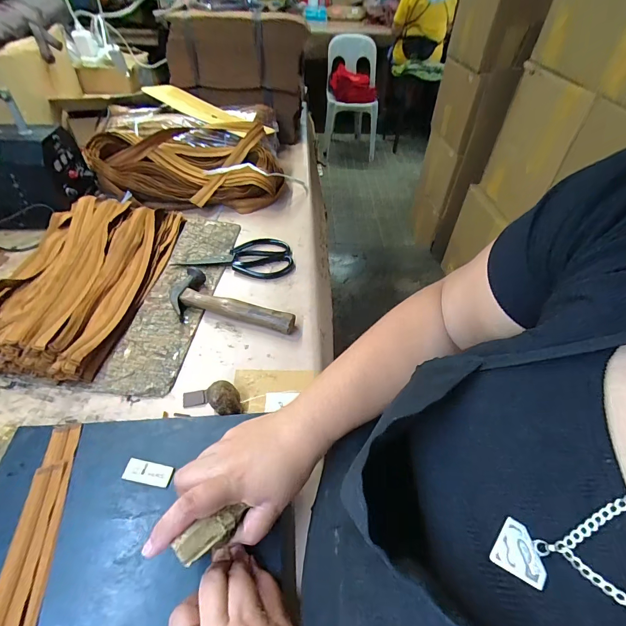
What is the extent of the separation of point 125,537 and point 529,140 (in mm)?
1731

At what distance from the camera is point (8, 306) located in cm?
48.9

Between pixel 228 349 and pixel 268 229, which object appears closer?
pixel 228 349

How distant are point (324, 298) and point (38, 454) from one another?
430mm

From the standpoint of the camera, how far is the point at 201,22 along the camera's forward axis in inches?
32.47

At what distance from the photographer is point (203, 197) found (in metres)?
0.72

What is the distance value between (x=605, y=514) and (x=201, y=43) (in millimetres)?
1071

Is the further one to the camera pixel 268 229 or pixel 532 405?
pixel 268 229

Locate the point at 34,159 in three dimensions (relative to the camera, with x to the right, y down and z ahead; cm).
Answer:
(-46.2, -25.4, 57.8)

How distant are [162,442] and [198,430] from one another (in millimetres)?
40

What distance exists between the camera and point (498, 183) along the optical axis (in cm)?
151.5

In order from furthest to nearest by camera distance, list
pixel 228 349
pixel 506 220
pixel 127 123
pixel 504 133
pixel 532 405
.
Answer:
pixel 506 220, pixel 504 133, pixel 127 123, pixel 228 349, pixel 532 405

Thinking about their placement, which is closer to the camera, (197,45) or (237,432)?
(237,432)

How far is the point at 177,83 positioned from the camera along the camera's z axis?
0.88 metres

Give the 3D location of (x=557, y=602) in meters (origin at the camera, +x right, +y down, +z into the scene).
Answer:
(0.095, 0.112, 0.135)

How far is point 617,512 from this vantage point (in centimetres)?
13.6

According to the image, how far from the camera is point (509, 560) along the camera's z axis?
0.487 ft

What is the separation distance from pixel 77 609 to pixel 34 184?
2.067 feet

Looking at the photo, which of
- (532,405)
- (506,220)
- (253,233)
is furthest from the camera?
(506,220)

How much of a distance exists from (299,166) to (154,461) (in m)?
0.80

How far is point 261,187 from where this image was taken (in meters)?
0.71

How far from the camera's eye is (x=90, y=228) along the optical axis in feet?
2.02

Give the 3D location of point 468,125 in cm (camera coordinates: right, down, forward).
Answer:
(74.2, -89.1, 166.2)
